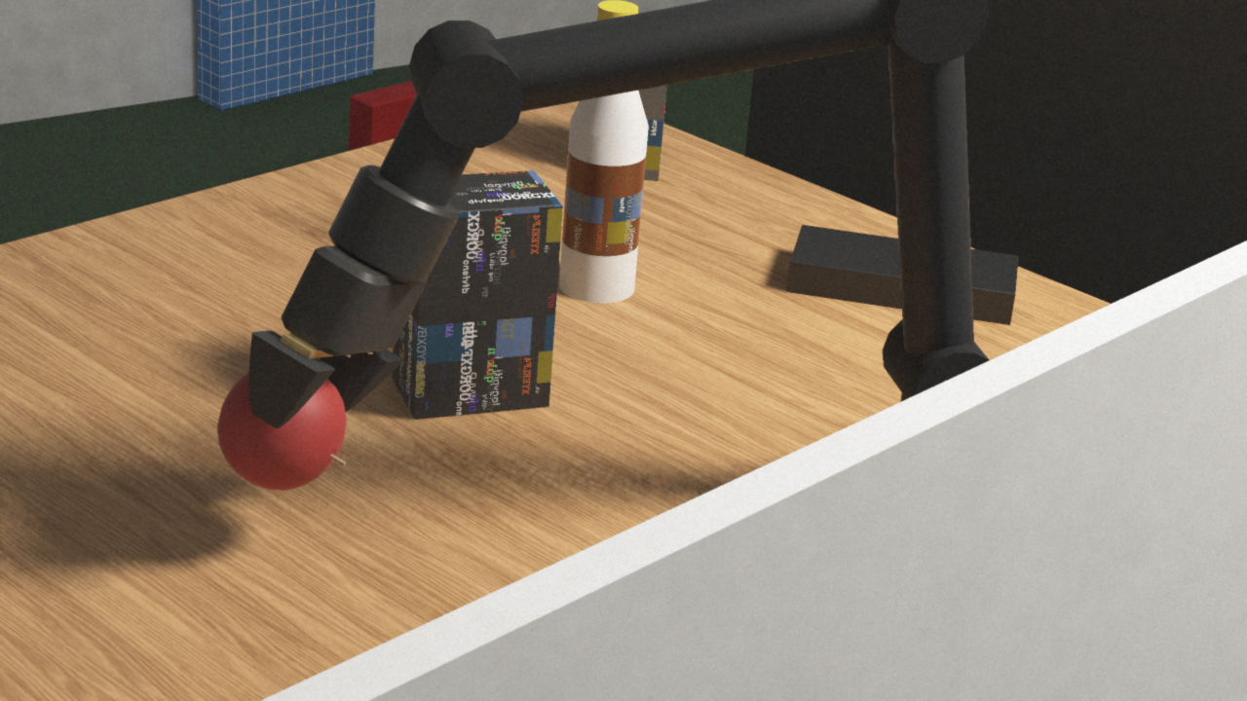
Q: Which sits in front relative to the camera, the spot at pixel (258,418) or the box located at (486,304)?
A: spot at pixel (258,418)
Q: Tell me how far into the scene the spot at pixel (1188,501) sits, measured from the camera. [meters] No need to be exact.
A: 1.0
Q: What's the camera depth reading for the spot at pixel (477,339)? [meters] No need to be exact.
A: 1.5
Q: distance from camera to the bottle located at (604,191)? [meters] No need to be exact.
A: 1.7
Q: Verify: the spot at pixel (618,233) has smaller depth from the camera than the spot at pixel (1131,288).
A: yes
